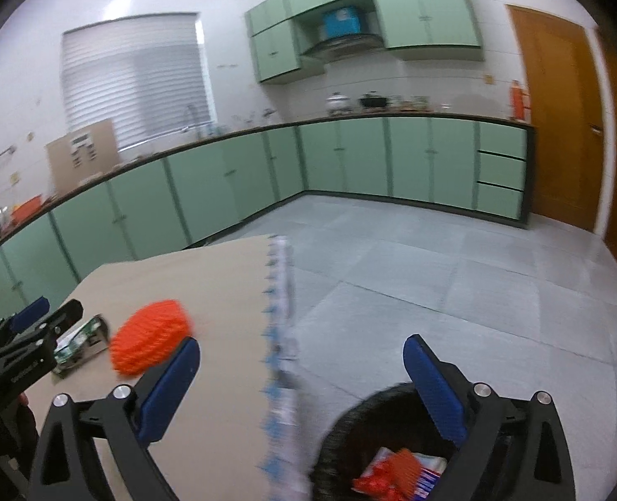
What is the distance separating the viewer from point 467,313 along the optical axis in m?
0.867

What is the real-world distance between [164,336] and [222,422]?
0.406 feet

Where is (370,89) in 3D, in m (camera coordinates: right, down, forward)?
(0.639, -1.645, 2.152)

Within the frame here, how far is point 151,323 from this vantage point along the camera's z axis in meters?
0.249

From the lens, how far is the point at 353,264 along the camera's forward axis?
1318 millimetres

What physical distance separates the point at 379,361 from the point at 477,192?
1.518 metres

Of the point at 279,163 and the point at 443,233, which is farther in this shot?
the point at 279,163

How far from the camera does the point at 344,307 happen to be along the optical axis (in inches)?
40.79

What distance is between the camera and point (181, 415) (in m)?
0.180

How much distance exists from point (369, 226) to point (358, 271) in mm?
553

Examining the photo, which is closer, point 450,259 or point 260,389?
point 260,389

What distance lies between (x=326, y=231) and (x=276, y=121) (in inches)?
70.99

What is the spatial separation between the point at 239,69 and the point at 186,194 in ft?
5.558

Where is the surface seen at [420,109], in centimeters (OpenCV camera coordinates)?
(88.4, -112.5, 164.0)

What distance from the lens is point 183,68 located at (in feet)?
5.699

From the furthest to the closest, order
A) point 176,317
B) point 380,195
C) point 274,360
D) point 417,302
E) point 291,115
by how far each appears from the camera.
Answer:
point 291,115
point 380,195
point 417,302
point 176,317
point 274,360

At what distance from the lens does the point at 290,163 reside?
2.371m

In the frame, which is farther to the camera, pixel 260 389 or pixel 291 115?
pixel 291 115

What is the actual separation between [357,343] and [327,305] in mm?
248

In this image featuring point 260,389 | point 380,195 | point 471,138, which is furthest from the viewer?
point 380,195

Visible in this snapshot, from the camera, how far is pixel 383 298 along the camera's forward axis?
1.048m

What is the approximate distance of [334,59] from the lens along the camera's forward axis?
2167 mm

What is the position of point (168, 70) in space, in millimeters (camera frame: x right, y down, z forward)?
(-1259, -1693, 1634)
